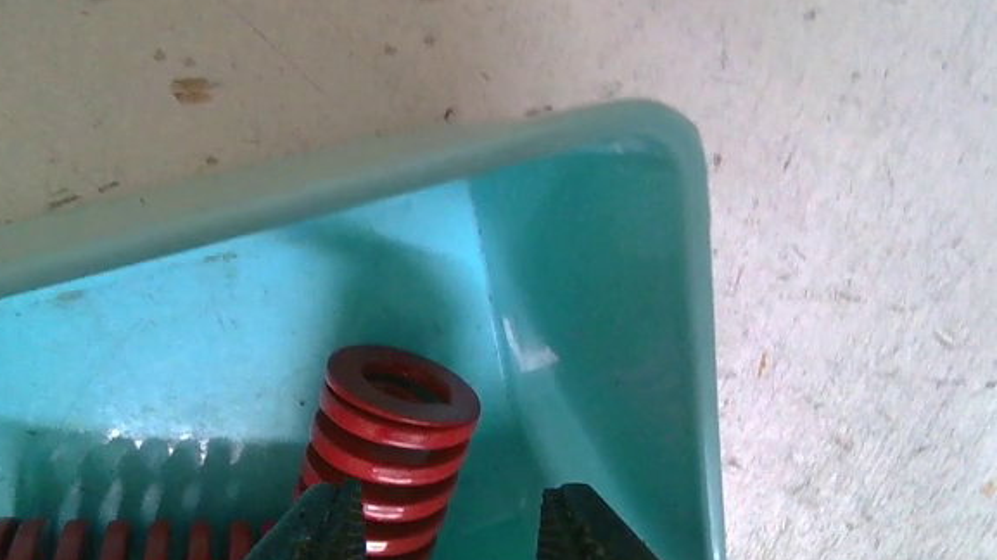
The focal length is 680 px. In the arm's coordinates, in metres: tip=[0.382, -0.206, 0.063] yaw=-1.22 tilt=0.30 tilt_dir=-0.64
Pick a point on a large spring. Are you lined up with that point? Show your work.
Large spring: at (396, 419)
Spot straight below the gripper: (426, 440)
Gap right in the picture ≈ -0.005 m
Gap up in the picture ≈ 0.004 m
Picture right, in the arm's axes = (cos(yaw), sin(yaw)) = (cos(-1.22), sin(-1.22)) = (0.344, -0.939)
Picture up, in the arm's axes = (-sin(yaw), cos(yaw)) = (0.939, 0.344)
Move = gap right × picture right + gap up × picture up = -0.005 × (0.344, -0.939) + 0.004 × (0.939, 0.344) = (0.002, 0.006) m
New position = tip + move = (0.382, -0.206) + (0.002, 0.006) = (0.384, -0.200) m
Distance to move = √(0.002² + 0.006²) = 0.006 m
Lined up (within 0.02 m)? 0.006 < 0.02, so yes
